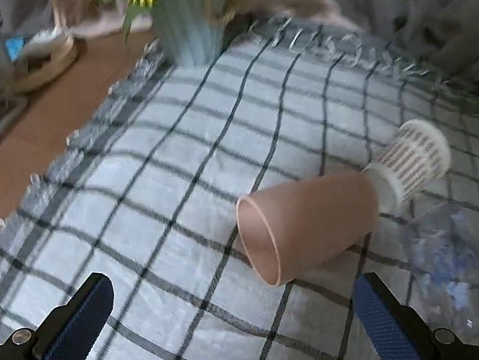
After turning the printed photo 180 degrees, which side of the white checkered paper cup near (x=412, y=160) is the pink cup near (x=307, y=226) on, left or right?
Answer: right
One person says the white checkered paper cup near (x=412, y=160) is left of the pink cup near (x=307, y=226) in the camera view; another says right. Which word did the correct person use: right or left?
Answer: right
